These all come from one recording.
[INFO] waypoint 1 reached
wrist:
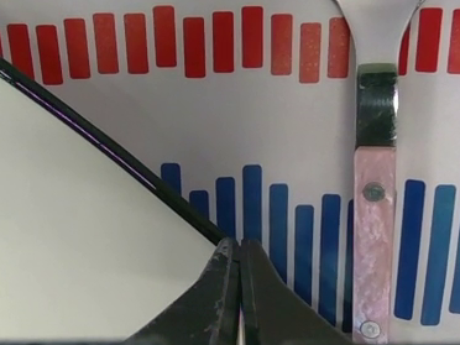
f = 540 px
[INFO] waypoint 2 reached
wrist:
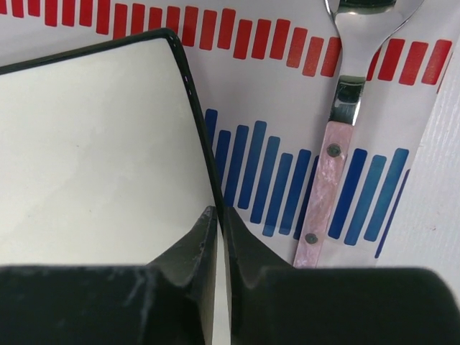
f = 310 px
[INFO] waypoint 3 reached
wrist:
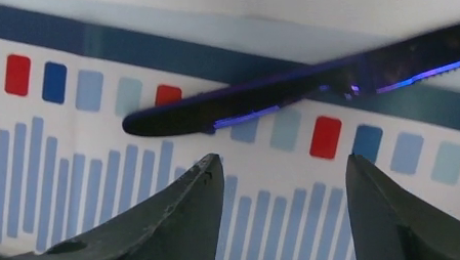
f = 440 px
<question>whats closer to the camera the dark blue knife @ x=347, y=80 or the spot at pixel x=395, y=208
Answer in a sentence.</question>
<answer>Depth-wise, of the dark blue knife @ x=347, y=80 and the spot at pixel x=395, y=208, the nearer is the spot at pixel x=395, y=208.</answer>
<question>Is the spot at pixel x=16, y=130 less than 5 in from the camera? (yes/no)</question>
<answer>No.</answer>
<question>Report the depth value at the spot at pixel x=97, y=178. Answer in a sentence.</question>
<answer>The z-distance from the camera to the spot at pixel x=97, y=178 is 8.9 in.</answer>
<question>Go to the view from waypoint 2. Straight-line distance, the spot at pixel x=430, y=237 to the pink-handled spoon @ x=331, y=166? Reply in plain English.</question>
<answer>Straight-line distance, the spot at pixel x=430, y=237 to the pink-handled spoon @ x=331, y=166: 2.7 in.</answer>
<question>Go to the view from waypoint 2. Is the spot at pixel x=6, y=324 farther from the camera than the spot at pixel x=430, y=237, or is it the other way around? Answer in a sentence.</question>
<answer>Comparing how far the spot at pixel x=6, y=324 and the spot at pixel x=430, y=237 are from the camera, the farther is the spot at pixel x=430, y=237.</answer>
